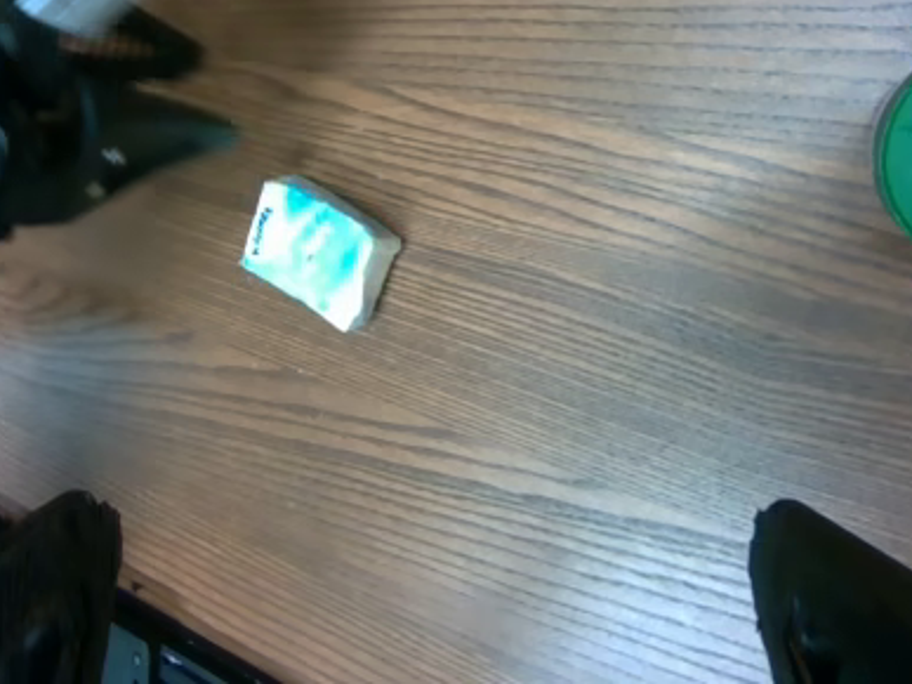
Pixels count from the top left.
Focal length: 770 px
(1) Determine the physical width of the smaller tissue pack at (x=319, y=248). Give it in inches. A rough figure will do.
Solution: 3 inches
